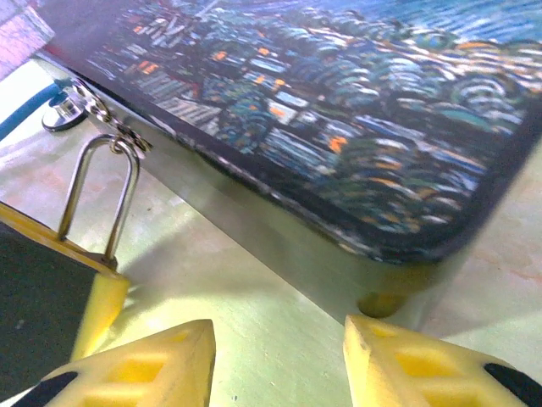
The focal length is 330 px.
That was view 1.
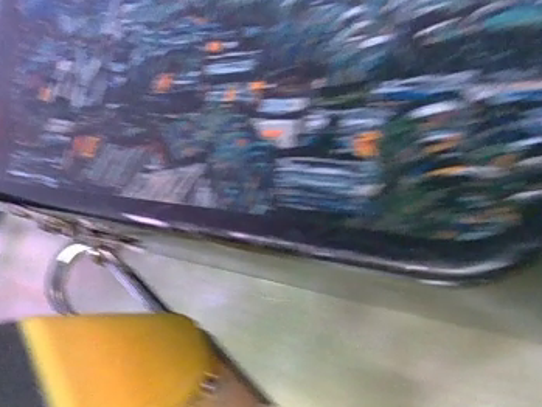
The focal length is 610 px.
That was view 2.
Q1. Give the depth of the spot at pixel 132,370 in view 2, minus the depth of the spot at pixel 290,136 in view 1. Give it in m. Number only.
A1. 0.050

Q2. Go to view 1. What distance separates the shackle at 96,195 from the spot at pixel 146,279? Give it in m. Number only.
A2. 0.078

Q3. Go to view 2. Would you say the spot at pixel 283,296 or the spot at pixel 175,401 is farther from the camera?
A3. spot at pixel 283,296

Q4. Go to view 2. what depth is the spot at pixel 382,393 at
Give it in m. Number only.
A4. 0.161

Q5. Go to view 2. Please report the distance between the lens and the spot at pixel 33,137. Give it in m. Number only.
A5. 0.147

